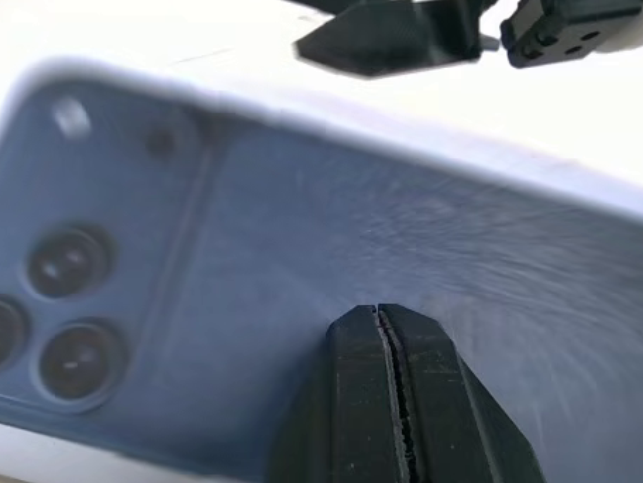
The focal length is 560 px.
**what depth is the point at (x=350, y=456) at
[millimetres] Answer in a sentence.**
Along the camera's viewing axis, the point at (x=350, y=456) is 59 mm out.

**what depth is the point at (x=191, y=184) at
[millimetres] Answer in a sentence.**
The point at (x=191, y=184) lies at roughly 112 mm from the camera.

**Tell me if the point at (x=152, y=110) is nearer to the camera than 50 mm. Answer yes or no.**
No.

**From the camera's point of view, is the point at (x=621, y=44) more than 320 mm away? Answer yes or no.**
No.

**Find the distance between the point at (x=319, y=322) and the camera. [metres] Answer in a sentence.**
The camera sees the point at (x=319, y=322) at a depth of 0.103 m.

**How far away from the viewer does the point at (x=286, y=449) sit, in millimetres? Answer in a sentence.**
From the lens, the point at (x=286, y=449) is about 65 mm away.

